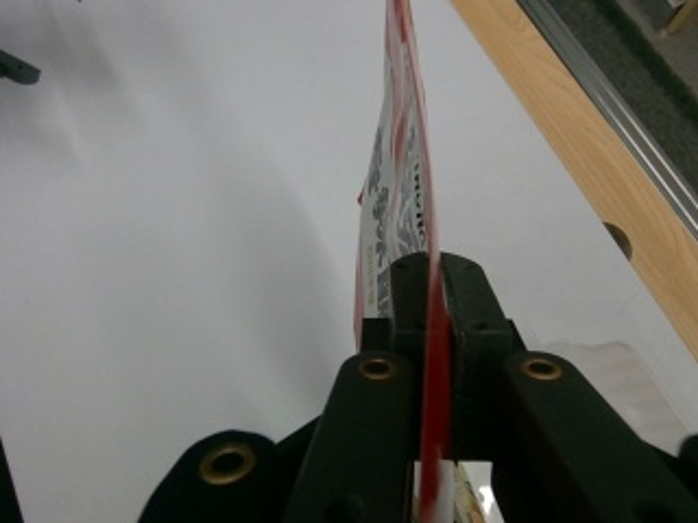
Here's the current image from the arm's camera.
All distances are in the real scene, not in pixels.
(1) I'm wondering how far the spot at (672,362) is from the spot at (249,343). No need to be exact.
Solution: ~0.34 metres
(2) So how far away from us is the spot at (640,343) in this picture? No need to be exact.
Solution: ~0.37 metres
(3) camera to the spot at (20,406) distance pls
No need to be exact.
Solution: ~0.36 metres
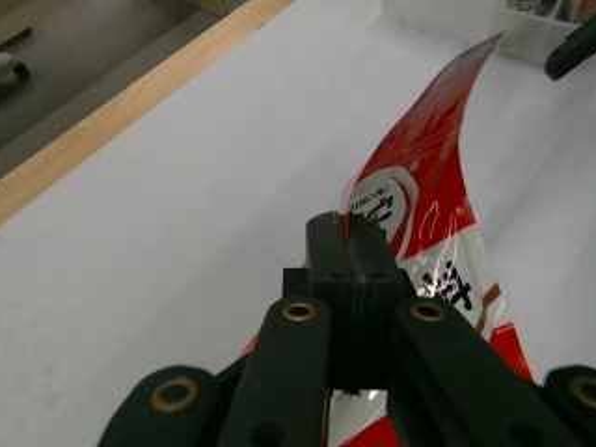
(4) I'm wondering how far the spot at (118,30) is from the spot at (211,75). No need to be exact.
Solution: ~1.53 metres
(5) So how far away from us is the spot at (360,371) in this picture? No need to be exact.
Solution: ~0.08 metres
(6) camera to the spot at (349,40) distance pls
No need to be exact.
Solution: ~0.45 metres
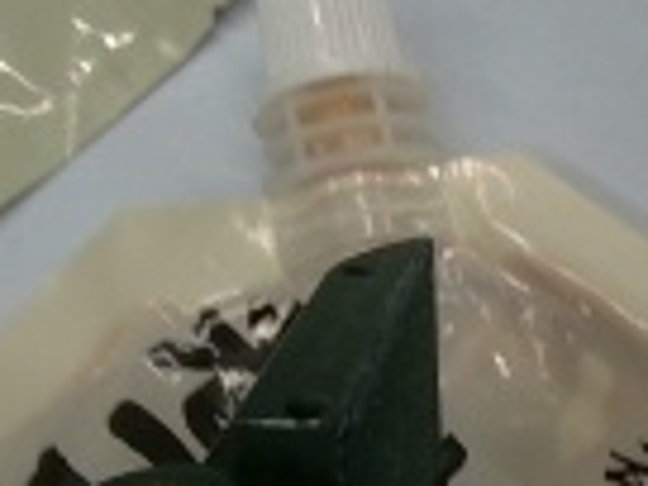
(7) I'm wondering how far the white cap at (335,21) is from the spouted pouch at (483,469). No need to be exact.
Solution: ~0.07 metres
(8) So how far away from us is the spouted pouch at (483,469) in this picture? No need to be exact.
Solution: ~0.12 metres
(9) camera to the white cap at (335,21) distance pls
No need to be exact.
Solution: ~0.15 metres
